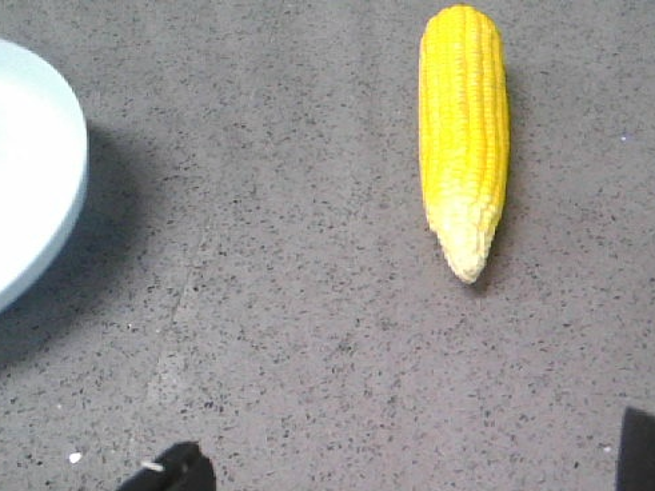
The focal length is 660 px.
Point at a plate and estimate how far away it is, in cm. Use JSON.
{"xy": [36, 147], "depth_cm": 36.9}
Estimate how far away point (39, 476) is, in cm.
27.1
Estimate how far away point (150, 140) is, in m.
0.391
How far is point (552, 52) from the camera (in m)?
0.434
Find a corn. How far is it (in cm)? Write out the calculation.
Pixel: (463, 119)
Edge pixels: (419, 144), (508, 144)
Size in the image = 508 - 419 = 89 px
True size ≈ 4.5 cm
Distance from the camera = focal length · true size / size in the image = 660 · 4.5 / 89 = 33.4 cm
